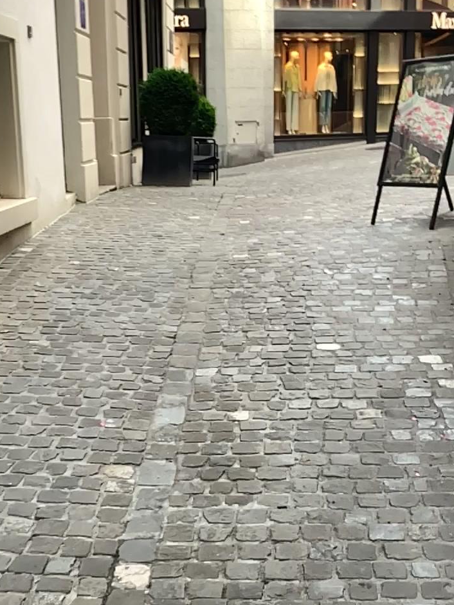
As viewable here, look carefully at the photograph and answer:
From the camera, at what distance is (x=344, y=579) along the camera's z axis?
108 inches

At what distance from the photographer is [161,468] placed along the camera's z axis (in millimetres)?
3462

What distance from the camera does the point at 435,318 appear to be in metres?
4.98

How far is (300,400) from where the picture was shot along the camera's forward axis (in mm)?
4020

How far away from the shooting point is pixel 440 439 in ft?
11.8

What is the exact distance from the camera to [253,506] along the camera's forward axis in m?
3.17

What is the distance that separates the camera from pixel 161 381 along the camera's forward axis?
4.29 meters

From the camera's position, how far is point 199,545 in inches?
116
